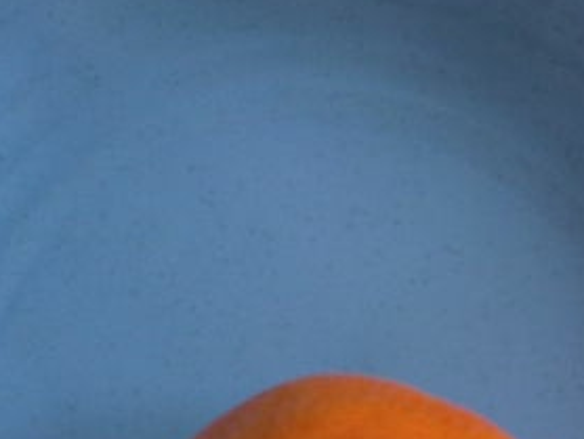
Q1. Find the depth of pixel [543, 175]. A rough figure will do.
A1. About 0.18 m

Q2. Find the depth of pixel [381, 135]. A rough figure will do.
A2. About 0.19 m

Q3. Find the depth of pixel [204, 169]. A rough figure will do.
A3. About 0.19 m

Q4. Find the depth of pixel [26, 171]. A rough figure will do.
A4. About 0.19 m

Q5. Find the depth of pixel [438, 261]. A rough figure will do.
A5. About 0.19 m

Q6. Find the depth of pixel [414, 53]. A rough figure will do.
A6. About 0.18 m

